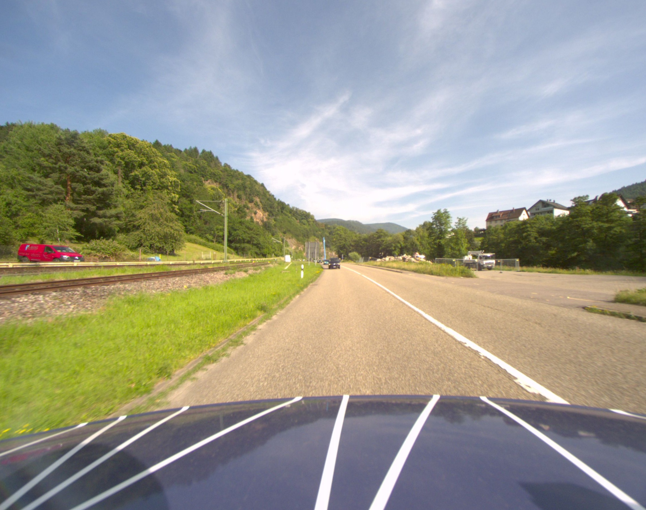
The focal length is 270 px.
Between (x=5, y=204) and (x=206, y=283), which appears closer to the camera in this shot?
(x=206, y=283)

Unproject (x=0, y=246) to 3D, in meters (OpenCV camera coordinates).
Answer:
(-33.76, -0.80, 31.60)

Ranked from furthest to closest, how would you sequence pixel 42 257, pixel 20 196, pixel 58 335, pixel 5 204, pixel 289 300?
pixel 20 196 > pixel 5 204 > pixel 42 257 > pixel 289 300 > pixel 58 335

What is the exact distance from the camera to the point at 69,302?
729 cm

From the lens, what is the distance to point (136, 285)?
10.7 meters

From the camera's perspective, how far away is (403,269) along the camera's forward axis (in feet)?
103

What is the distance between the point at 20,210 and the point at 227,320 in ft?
153

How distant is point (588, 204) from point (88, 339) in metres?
98.0

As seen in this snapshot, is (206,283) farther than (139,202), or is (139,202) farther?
(139,202)

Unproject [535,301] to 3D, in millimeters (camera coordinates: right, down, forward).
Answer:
(7523, 1654, 8713)

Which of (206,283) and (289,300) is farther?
(206,283)

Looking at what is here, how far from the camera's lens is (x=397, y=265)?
36487mm

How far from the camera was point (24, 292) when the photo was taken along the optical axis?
864 cm

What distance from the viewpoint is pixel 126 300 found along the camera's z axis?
8304 mm

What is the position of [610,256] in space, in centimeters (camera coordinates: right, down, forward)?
(7810, 47, 6516)

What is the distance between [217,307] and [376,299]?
5.94 meters

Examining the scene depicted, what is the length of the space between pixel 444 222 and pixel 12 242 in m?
72.3

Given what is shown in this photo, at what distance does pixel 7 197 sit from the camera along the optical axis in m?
34.2

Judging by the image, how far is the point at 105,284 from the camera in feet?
37.3

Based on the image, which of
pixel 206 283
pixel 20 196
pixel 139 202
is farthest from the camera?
pixel 139 202

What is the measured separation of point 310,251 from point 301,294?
1473 inches

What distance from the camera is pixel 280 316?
8.36 m

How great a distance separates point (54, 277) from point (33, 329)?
31.0 feet
